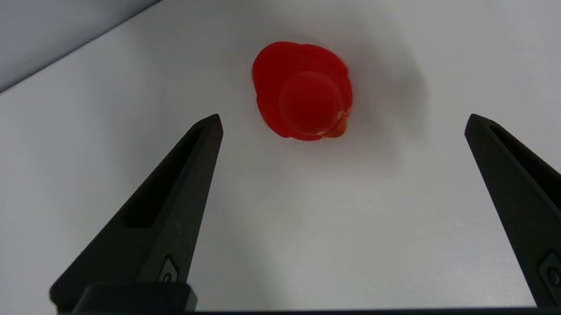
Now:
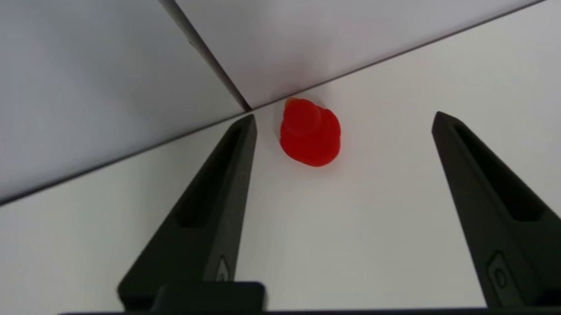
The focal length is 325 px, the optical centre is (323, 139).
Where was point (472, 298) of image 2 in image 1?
hidden
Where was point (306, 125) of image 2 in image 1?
moved
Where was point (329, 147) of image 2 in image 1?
moved
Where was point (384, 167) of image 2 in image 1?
[422, 42]
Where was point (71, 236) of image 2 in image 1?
[17, 168]
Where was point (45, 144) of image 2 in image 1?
out of view
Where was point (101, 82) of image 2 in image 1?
out of view
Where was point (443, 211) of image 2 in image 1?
[513, 103]
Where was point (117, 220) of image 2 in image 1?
[66, 145]
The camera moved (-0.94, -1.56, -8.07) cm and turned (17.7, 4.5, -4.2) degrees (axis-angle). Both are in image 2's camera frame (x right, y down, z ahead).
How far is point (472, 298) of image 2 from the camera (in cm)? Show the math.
Same point in image 1: hidden, so can't triangulate
Depth ≈ 23.4 cm
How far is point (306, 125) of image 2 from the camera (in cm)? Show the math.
Same point in image 1: it moved, so can't triangulate
Depth ≈ 22.6 cm
